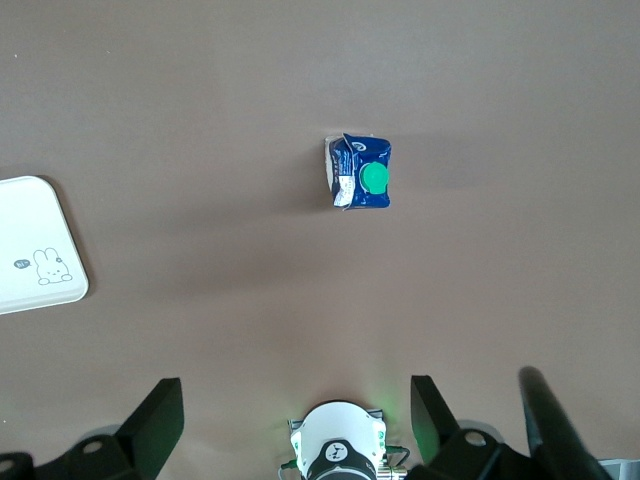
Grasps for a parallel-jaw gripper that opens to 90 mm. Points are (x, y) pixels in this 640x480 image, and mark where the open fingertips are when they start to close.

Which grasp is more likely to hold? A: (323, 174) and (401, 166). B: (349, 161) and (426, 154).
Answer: A

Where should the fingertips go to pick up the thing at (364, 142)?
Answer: [[328, 172], [395, 170]]

